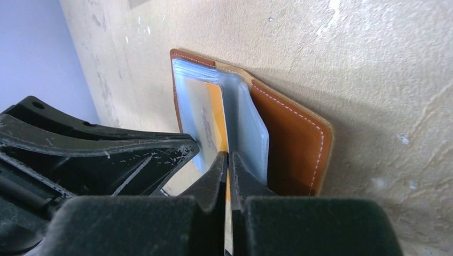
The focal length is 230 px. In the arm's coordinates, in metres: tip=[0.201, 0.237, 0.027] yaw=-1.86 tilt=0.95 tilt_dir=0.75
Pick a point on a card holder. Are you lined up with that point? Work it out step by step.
Card holder: pixel (299, 129)
Where the gripper would land if lowered vertically: (250, 145)
Error right in the image ≈ 0.039 m
Error up in the image ≈ 0.028 m
Image right, in the arm's axes = (cos(yaw), sin(yaw)) = (cos(-1.86), sin(-1.86)) = (-0.285, -0.958)
Image up, in the arm's axes = (-sin(yaw), cos(yaw)) = (0.958, -0.285)
Move = error right * image right + error up * image up = 0.039 * (-0.285, -0.958) + 0.028 * (0.958, -0.285) = (0.016, -0.045) m
Goal = tip + move = (0.201, 0.237) + (0.016, -0.045) = (0.217, 0.192) m
Length of the move = sqrt(0.016^2 + (-0.045)^2) = 0.048 m
Lined up (within 0.02 m)? 0.048 >= 0.02, so no
